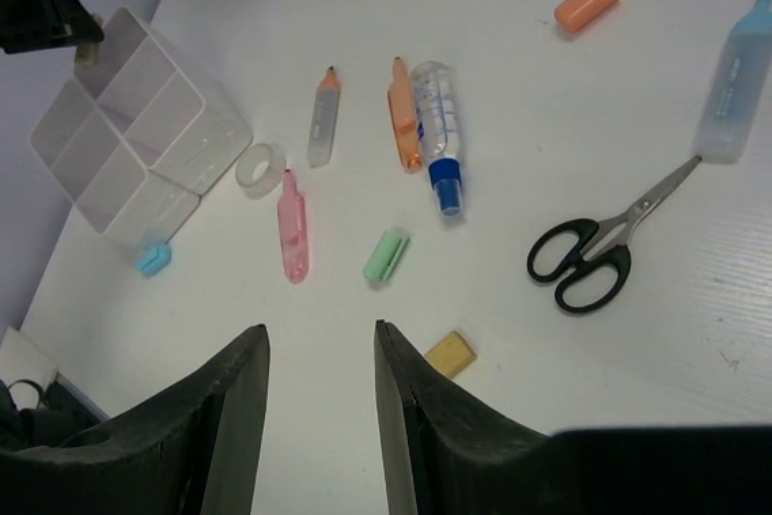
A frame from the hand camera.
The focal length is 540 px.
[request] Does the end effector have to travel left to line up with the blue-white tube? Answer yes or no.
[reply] No.
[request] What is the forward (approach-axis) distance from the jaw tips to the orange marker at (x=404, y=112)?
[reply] About 0.299 meters.
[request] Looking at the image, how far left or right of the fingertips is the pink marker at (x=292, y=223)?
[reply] Left: 0.035 meters.
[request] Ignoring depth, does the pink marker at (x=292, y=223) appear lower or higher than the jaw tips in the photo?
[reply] Higher.
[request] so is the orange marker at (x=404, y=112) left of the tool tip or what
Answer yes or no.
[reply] No.
